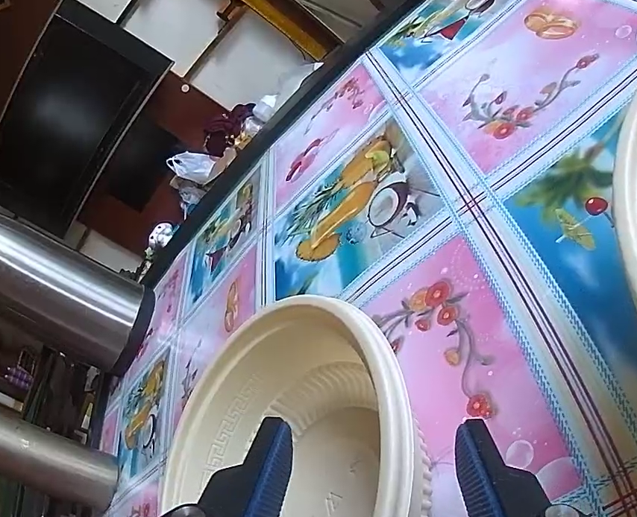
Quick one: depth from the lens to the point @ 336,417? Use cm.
19.0 centimetres.
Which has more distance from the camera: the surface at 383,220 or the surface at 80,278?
The surface at 80,278.
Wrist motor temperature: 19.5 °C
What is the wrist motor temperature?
The wrist motor temperature is 19.5 °C.
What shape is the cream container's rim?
Round
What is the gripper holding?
The gripper's fingers are open and don't appear to be holding anything.
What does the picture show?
A tilted view from a gripper shows a cream bowl on a table with a colorful fruit and flower patterned cover, with a dark screen and clutter in the background.
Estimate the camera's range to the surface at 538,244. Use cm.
16.2 centimetres.
